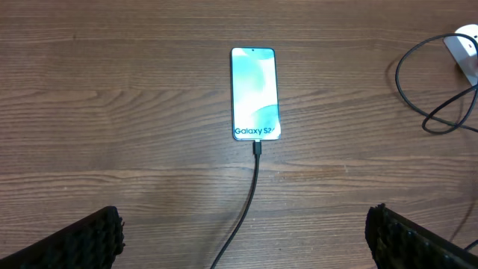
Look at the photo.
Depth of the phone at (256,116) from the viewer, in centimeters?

38.8 cm

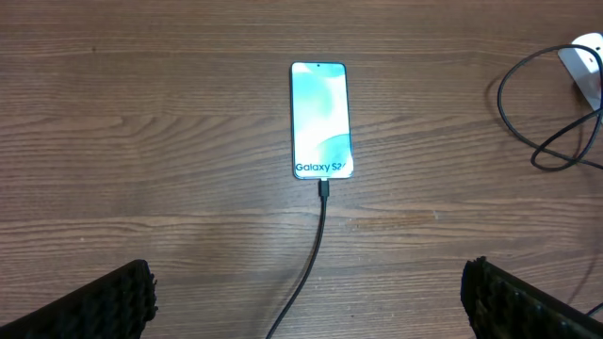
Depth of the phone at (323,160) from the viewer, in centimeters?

38.6 cm

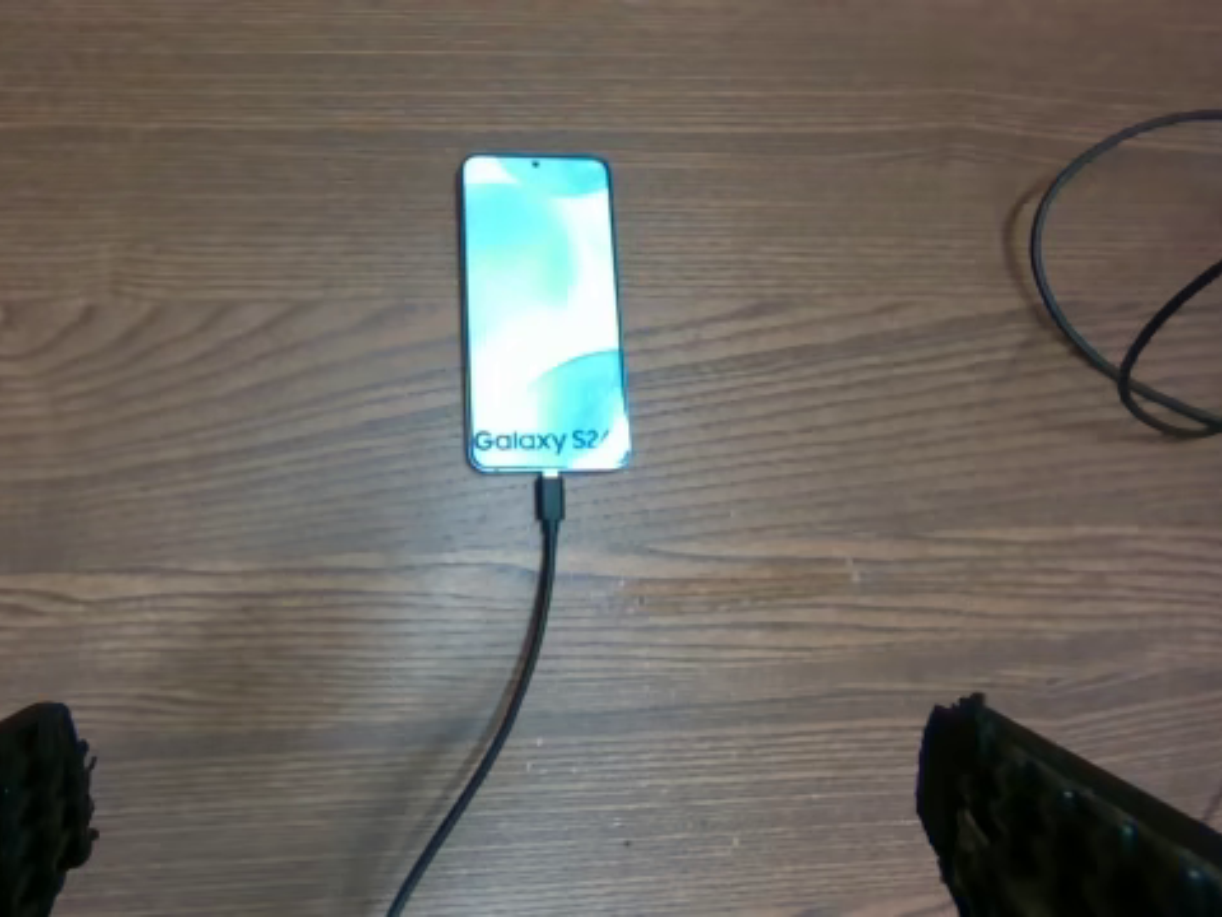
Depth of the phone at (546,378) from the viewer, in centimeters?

38.8 cm

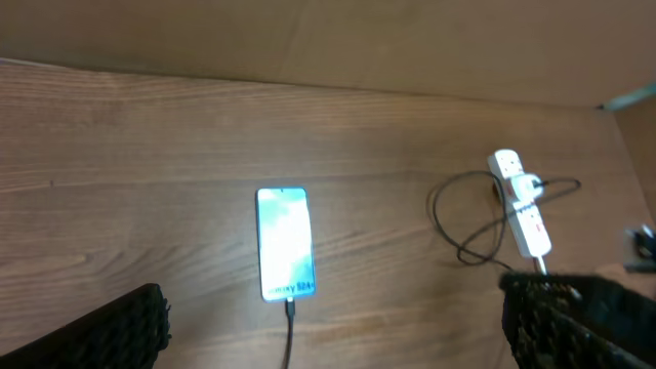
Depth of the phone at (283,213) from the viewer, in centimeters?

49.0 cm

